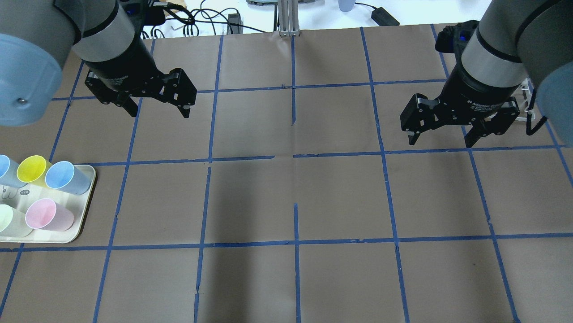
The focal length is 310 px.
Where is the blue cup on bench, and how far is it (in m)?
(345, 6), 1.190 m
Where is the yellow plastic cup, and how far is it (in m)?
(32, 168), 0.858 m
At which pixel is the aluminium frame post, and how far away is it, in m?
(288, 10), 0.973 m
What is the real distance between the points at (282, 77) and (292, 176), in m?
0.339
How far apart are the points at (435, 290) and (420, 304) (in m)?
0.048
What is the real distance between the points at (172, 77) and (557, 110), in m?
0.431
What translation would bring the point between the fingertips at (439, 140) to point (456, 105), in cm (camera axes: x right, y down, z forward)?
-3.7, -3.7, -12.3
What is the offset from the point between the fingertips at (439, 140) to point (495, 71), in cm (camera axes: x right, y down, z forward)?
-2.9, -6.2, -18.7
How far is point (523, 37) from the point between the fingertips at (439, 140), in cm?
27.2
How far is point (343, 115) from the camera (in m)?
0.932
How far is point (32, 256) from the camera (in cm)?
80.5
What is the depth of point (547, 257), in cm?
74.2
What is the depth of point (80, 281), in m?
0.771
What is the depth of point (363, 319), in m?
0.705
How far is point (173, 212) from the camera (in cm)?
83.2
